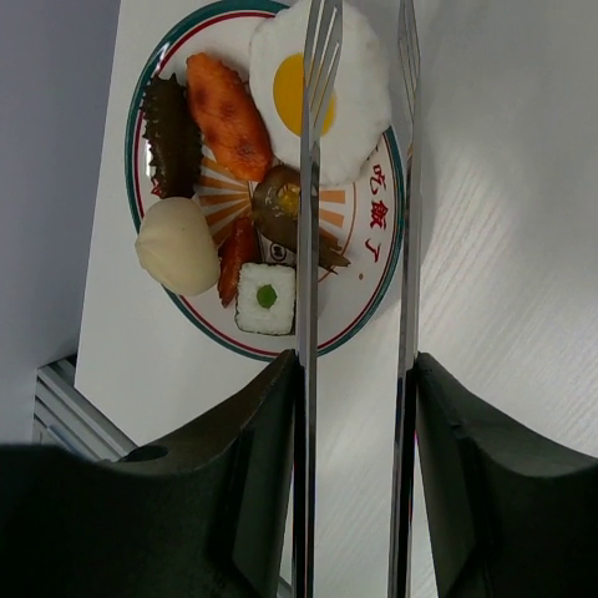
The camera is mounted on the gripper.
Say the depth of the food near 227,115. (in millimetres) A rough figure will do. -> about 263 millimetres
sideways move needed to align with the food near 227,115, in millimetres? A rough figure will do. -> 74 millimetres left
how far from the plate near 359,212 are the gripper tips right now
(in millimetres) A rough figure will do. -> about 132 millimetres
